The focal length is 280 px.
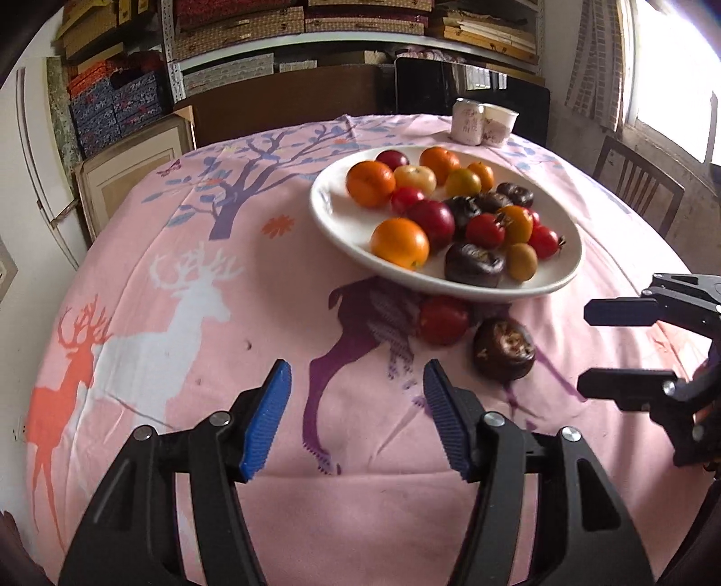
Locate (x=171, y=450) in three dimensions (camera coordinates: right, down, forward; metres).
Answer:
(-0.056, 0.047, 0.061)

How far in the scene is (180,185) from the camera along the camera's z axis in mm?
360

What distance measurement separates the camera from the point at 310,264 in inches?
8.47

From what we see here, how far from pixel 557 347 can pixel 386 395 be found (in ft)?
0.416

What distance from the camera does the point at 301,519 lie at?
97 mm

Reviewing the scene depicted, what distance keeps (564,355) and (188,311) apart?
0.275m

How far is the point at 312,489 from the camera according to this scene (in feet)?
0.356

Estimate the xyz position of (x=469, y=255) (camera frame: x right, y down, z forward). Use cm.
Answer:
(7.4, -2.7, 17.1)

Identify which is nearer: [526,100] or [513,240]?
[513,240]

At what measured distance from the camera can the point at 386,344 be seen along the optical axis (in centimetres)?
16.5

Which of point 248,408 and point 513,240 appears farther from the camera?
point 513,240

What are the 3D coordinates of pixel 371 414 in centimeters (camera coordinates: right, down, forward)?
(0.8, 6.1, 13.6)

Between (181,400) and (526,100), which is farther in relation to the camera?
(526,100)

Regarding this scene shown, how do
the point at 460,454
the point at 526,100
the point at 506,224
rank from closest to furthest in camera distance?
the point at 460,454
the point at 506,224
the point at 526,100

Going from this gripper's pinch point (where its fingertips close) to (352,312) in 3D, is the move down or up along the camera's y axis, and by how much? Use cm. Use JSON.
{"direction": "up", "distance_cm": 2.5}

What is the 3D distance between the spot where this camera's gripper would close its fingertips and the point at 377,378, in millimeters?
26

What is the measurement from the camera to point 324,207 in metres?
0.219

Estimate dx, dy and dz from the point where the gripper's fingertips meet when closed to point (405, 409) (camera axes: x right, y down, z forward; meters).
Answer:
(0.026, 0.025, 0.007)

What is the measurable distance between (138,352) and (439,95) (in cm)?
133.2

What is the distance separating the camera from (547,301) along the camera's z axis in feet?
0.601

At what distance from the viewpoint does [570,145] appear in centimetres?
104.7

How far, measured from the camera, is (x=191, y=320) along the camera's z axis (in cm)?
17.7

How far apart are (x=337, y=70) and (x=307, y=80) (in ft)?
0.435

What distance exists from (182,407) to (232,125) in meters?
1.173

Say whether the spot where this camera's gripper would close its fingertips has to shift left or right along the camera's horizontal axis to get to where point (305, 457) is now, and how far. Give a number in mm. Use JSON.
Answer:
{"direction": "left", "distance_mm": 25}

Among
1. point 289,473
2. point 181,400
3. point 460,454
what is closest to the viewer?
point 460,454

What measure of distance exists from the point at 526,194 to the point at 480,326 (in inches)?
7.43
